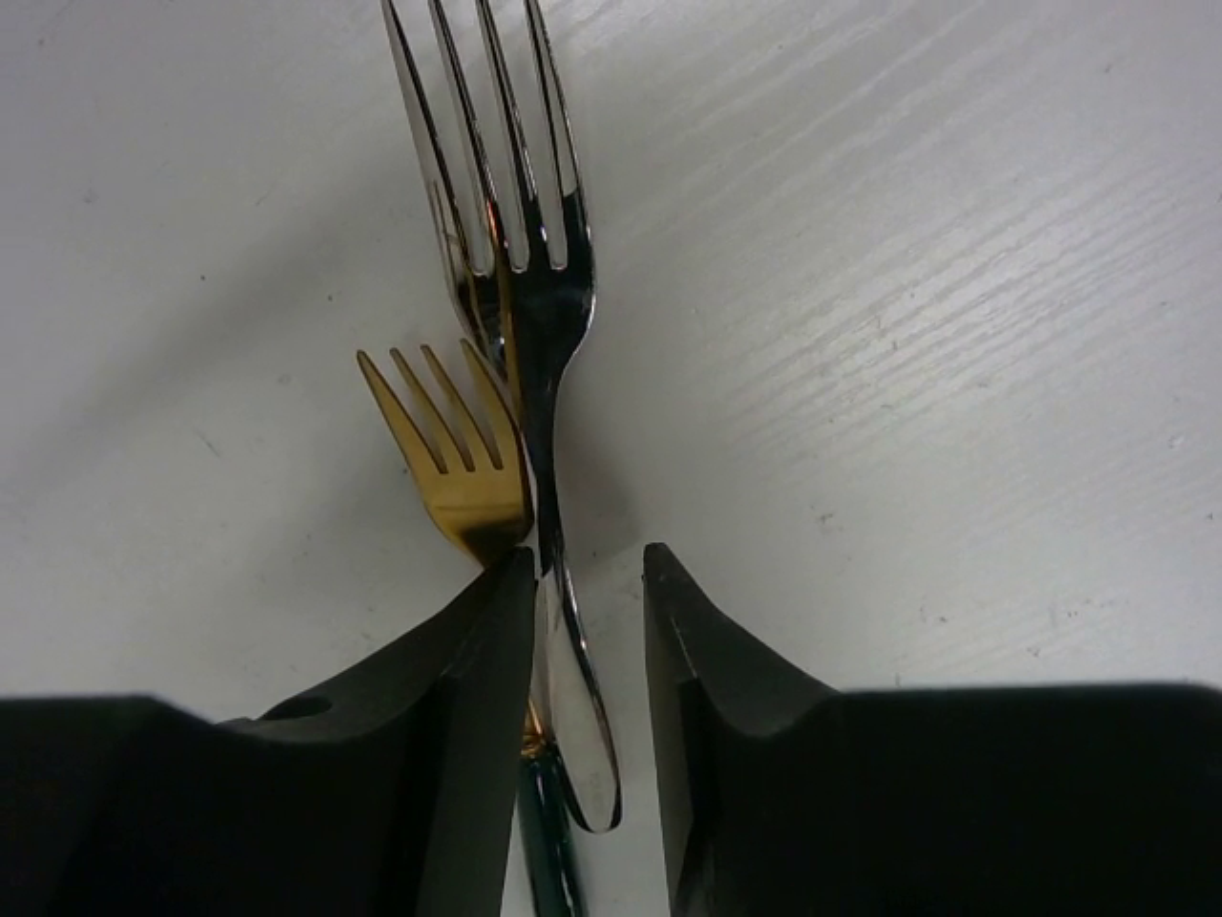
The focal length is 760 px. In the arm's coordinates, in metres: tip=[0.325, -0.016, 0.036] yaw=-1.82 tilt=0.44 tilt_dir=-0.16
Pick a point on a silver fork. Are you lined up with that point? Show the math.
Silver fork: pixel (527, 314)
Where the gripper would land: (591, 532)
Error right in the image ≈ -0.010 m
Error up in the image ≈ 0.048 m
Image right, in the arm's axes = (cos(yaw), sin(yaw)) = (cos(-1.82), sin(-1.82)) = (-0.247, -0.969)
Image up, in the arm's axes = (-sin(yaw), cos(yaw)) = (0.969, -0.247)
Move = error right × image right + error up × image up = -0.010 × (-0.247, -0.969) + 0.048 × (0.969, -0.247) = (0.049, -0.002) m
New position = tip + move = (0.325, -0.016) + (0.049, -0.002) = (0.374, -0.018) m
Distance to move = √(0.049² + (-0.002)²) = 0.049 m
Lined up (within 0.02 m)? 0.049 ≥ 0.02, so no
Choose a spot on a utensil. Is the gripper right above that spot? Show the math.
Utensil: pixel (472, 482)
Where the gripper would land: (591, 532)
Error right in the image ≈ -0.023 m
Error up in the image ≈ 0.014 m
Image right, in the arm's axes = (cos(yaw), sin(yaw)) = (cos(-1.82), sin(-1.82)) = (-0.247, -0.969)
Image up, in the arm's axes = (-sin(yaw), cos(yaw)) = (0.969, -0.247)
Move = error right × image right + error up × image up = -0.023 × (-0.247, -0.969) + 0.014 × (0.969, -0.247) = (0.019, 0.019) m
New position = tip + move = (0.325, -0.016) + (0.019, 0.019) = (0.344, 0.003) m
Distance to move = √(0.019² + 0.019²) = 0.027 m
Lined up (within 0.02 m)? 0.027 ≥ 0.02, so no
